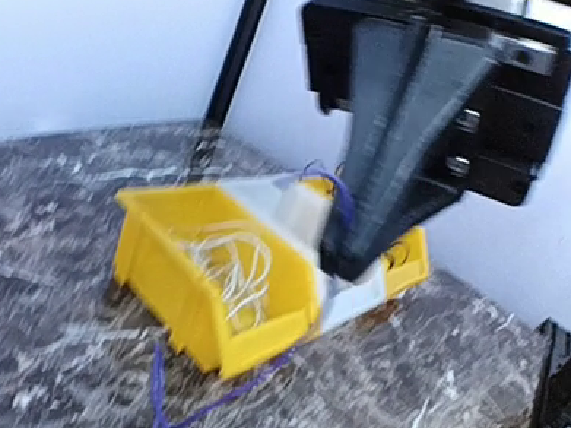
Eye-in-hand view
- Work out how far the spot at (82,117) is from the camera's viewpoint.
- around 72 centimeters
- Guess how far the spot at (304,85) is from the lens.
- around 90 centimeters
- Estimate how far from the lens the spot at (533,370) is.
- around 58 centimeters
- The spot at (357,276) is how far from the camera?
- around 14 centimeters
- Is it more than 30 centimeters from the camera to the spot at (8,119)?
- yep
